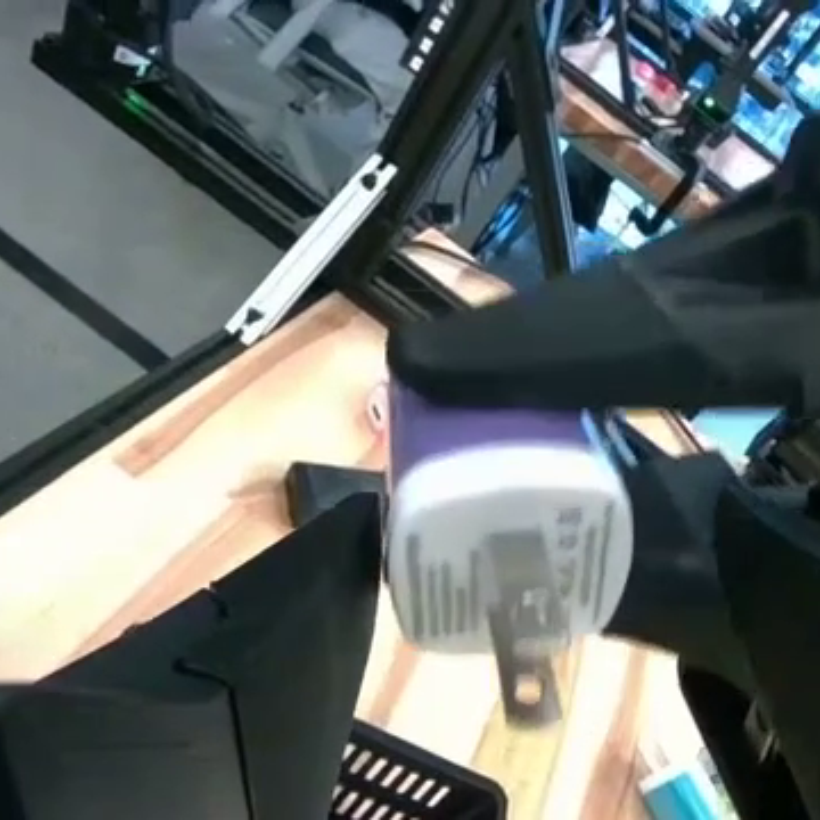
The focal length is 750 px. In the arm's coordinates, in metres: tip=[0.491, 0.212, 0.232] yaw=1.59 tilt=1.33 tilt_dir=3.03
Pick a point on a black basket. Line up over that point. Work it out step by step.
Black basket: at (399, 784)
Going straight down, the gripper lands at: (567, 530)
Gap right in the image ~ 0.055 m (measured in the arm's xy plane; from this camera angle, the point appears left of the landing spot)
Gap up in the image ~ 0.065 m (measured in the arm's xy plane; from this camera angle, the point appears below the landing spot)
Image right, in the arm's axes = (cos(yaw), sin(yaw)) = (cos(1.59), sin(1.59)) = (-0.019, 1.000)
Image up, in the arm's axes = (-sin(yaw), cos(yaw)) = (-1.000, -0.019)
Move = gap right * image right + gap up * image up = 0.055 * (-0.019, 1.000) + 0.065 * (-1.000, -0.019) = (-0.066, 0.054) m
New position = tip + move = (0.491, 0.212) + (-0.066, 0.054) = (0.425, 0.266) m
Length of the move = sqrt((-0.066)**2 + 0.054**2) = 0.085 m
Lined up before moving (within 0.02 m)? 0.085 >= 0.02, so no
